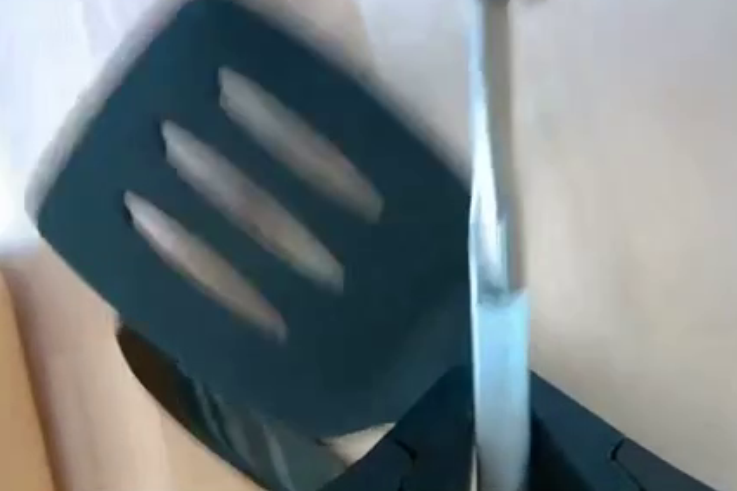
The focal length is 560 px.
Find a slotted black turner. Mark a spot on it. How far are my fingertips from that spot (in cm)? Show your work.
Where the fingertips would meet: pixel (483, 390), depth ≈ 11.0 cm
Slotted black turner: pixel (332, 379), depth ≈ 13.3 cm
Ahead = object depth - fingertip depth = 13.3 - 11.0 = 2.3 cm
Right of the fingertips ≈ -3.4 cm
Down from the fingertips ≈ 0.2 cm
Straight-line distance = √(ahead² + right² + down²) = √(2.3² + (-3.4)² + 0.2²) = 4.1 cm
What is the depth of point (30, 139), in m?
0.193
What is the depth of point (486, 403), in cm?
8.3
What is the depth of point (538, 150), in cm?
13.1
